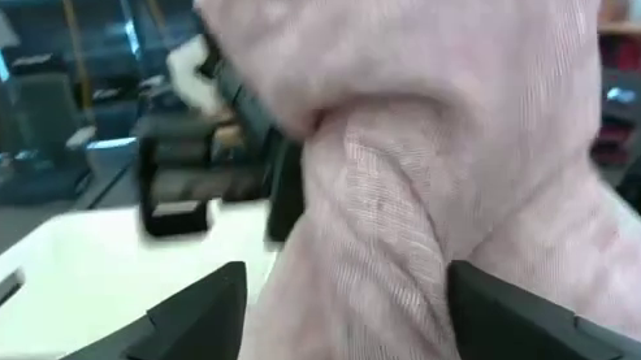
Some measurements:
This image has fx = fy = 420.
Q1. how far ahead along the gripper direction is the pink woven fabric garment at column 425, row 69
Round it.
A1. 2cm

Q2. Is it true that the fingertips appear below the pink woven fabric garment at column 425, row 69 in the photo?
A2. Yes

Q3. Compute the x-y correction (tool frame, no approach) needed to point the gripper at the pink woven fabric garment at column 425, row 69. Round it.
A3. Right by 2cm and up by 5cm

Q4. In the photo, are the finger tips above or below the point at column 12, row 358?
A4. Above

